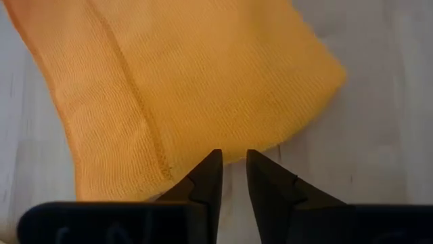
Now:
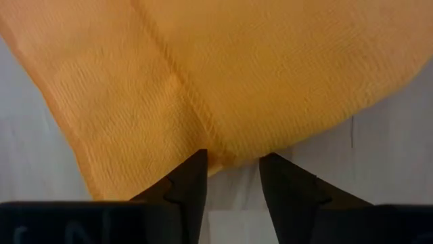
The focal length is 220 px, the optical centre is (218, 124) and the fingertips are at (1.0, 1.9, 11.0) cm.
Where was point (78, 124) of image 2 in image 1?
[81, 148]
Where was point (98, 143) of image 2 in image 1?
[91, 162]
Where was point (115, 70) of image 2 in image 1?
[110, 111]
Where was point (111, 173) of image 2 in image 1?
[92, 184]
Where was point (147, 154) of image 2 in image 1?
[120, 169]
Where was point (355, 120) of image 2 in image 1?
[281, 149]
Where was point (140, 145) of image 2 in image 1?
[116, 162]
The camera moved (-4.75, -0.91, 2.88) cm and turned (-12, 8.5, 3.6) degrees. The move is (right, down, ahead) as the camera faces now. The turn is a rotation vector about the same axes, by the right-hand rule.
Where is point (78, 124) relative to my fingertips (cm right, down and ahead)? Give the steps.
Match in image 1: (81, 148)
Lens distortion: small
Corrected for the turn = (81, 148) rotated by (12, -8.5, -3.6) degrees = (32, 112)
Shift in x = 32 - 78 = -46 px
Pixels from centre = 32 - 218 = -186 px
Depth = (focal length × move right - pixels from centre × move ahead) / shift = (220 × (-4.75) - (-186) × 2.88) / (-46) = (-1045 - (-535.68)) / (-46) = -509.32 / (-46) = 11.1 cm
Right of the camera = (x - centre x) × depth / focal length = (78 - 218) × 11.1 / 220 = -7.1 cm
Down from the camera = (y - centre y) × depth / focal length = (124 - 124) × 11.1 / 220 = 0.0 cm
Offset = (right, down, depth) - fingertips = (-7.1, 0.0, 11.1) - (1.0, 1.9, 11.0) = (-8.1, -1.9, 0.1) cm
Would the fingertips close on that exact spot? no
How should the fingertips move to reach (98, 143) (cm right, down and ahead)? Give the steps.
Match in image 1: (91, 162)
Lens distortion: small
Corrected for the turn = (91, 162) rotated by (12, -8.5, -3.6) degrees = (48, 127)
Shift in x = 48 - 98 = -50 px
Pixels from centre = 48 - 218 = -170 px
Depth = (focal length × move right - pixels from centre × move ahead) / shift = (220 × (-4.75) - (-170) × 2.88) / (-50) = (-1045 - (-489.6)) / (-50) = -555.4 / (-50) = 11.1 cm
Right of the camera = (x - centre x) × depth / focal length = (98 - 218) × 11.1 / 220 = -6.1 cm
Down from the camera = (y - centre y) × depth / focal length = (143 - 124) × 11.1 / 220 = 1.0 cm
Offset = (right, down, depth) - fingertips = (-6.1, 1.0, 11.1) - (1.0, 1.9, 11.0) = (-7.1, -0.9, 0.1) cm
Would the fingertips close on that exact spot? no
